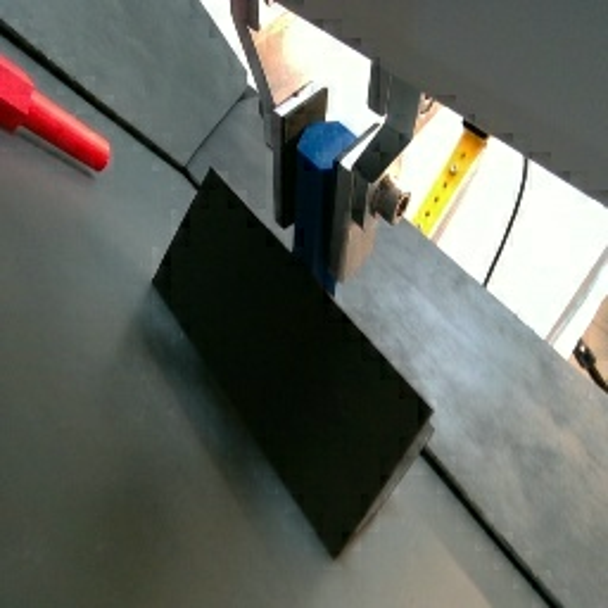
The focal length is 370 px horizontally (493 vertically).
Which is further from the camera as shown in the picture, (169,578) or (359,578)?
(359,578)

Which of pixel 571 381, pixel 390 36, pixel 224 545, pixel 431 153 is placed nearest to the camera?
pixel 390 36

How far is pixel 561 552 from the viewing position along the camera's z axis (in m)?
0.294

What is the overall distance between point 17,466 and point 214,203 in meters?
0.112

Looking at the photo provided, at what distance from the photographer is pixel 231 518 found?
3.87 inches

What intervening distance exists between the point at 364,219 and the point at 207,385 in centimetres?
7.5

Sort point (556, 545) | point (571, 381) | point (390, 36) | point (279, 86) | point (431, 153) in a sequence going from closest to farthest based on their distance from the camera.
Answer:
point (390, 36)
point (279, 86)
point (556, 545)
point (571, 381)
point (431, 153)

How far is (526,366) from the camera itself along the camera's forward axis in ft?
1.267

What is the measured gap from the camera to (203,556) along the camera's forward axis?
0.272ft

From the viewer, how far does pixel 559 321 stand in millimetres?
453

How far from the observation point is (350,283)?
42.2cm

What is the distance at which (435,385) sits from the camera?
36.2 centimetres

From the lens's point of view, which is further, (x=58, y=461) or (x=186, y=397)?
(x=186, y=397)

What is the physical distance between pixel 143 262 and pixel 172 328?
4.3 cm

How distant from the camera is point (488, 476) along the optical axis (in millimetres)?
320

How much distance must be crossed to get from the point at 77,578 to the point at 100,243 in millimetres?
124

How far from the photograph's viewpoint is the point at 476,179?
0.541m

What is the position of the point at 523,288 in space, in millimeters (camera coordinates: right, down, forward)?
(307, -18, 499)

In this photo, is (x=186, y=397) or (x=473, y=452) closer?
(x=186, y=397)

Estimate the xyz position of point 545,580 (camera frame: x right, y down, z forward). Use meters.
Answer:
(0.190, 0.157, 0.282)

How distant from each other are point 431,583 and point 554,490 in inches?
9.18

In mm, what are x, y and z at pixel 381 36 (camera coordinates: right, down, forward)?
(16, -38, 70)

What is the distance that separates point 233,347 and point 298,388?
3.1 cm
